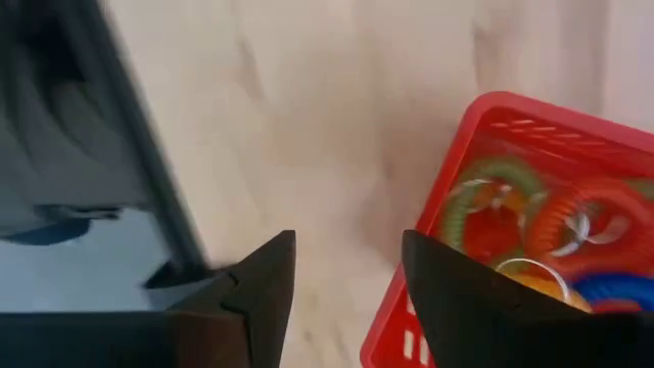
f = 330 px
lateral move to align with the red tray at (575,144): right 9.5 cm
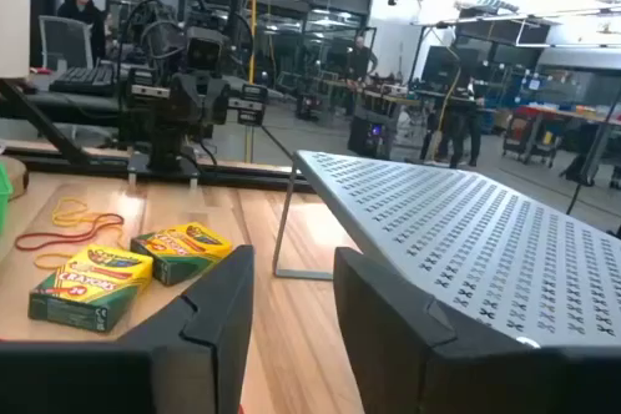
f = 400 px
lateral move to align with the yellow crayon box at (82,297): left 16.8 cm
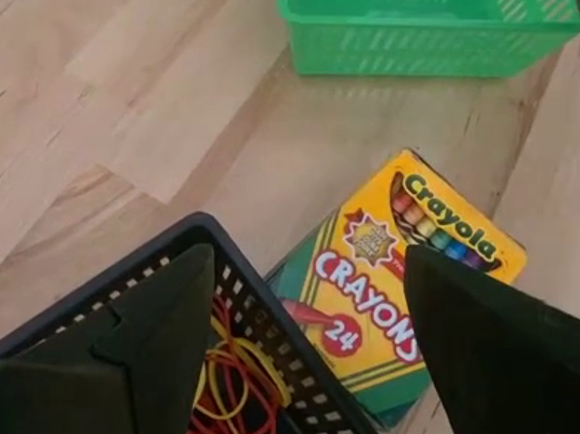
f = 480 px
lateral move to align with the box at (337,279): right 1.6 cm
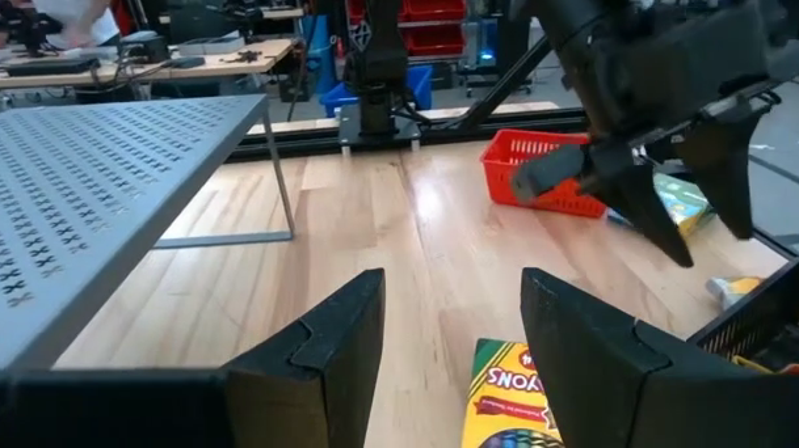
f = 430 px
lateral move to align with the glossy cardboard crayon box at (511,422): right 4.3 cm
